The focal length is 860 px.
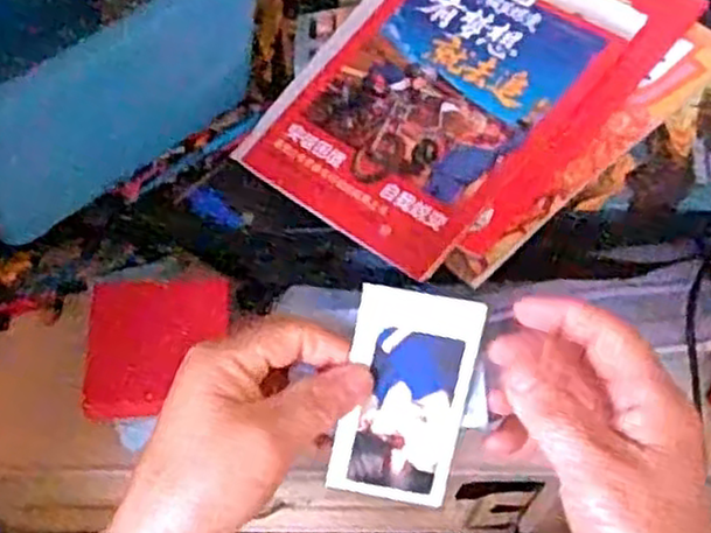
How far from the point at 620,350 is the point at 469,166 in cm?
25.5

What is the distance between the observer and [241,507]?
33.3 cm

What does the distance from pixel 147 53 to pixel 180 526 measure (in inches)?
14.96

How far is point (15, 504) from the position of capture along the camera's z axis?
2.007ft

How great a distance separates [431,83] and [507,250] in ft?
0.45

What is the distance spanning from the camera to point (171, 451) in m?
0.33

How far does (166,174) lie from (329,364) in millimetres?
312

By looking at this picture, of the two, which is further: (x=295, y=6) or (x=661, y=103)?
(x=295, y=6)

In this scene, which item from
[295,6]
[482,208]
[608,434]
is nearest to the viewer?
[608,434]

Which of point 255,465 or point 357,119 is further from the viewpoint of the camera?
point 357,119

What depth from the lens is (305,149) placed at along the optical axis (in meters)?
0.61

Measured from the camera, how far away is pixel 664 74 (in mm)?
605

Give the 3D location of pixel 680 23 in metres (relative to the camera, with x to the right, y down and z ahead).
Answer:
(0.228, -0.171, 0.620)

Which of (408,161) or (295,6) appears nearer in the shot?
(408,161)

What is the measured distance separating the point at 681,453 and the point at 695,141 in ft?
1.08

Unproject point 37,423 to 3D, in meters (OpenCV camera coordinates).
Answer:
(-0.236, 0.117, 0.627)

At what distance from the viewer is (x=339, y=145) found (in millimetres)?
606

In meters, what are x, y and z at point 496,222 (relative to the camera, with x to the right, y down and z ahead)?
(0.091, -0.029, 0.562)

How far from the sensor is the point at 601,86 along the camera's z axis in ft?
1.95

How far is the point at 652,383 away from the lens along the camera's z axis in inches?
13.18

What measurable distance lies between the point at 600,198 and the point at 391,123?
0.15 metres

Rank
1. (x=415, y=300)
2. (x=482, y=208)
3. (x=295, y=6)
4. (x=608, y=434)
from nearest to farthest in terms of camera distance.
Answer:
(x=608, y=434) → (x=415, y=300) → (x=482, y=208) → (x=295, y=6)

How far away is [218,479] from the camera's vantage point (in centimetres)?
32.6
